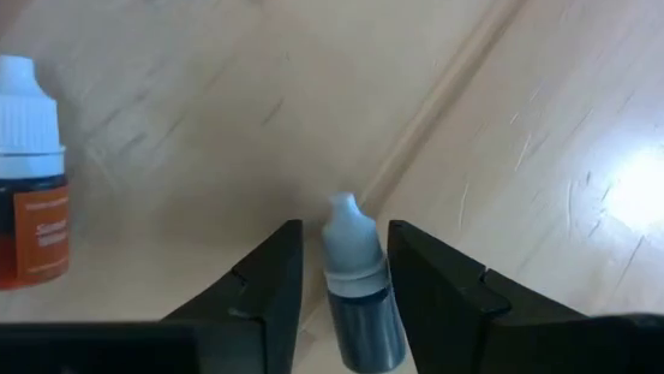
The correct sideways move for the gripper to line up with the small dark food coloring bottle located at <12, 182> is to the left.
Direction to move the gripper sideways, toward the white cap located at <12, 150>: left.
best vertical move in the frame to get away from the white cap located at <12, 150>: down
